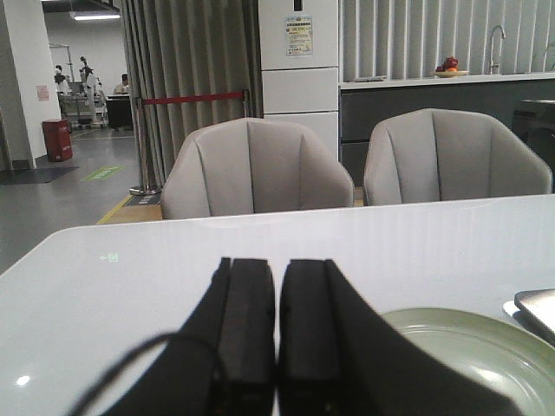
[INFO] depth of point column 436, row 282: 22.5 in
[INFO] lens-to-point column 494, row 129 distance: 45.7 in
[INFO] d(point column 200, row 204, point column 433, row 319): 28.8 in
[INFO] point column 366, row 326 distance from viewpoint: 3.2 in
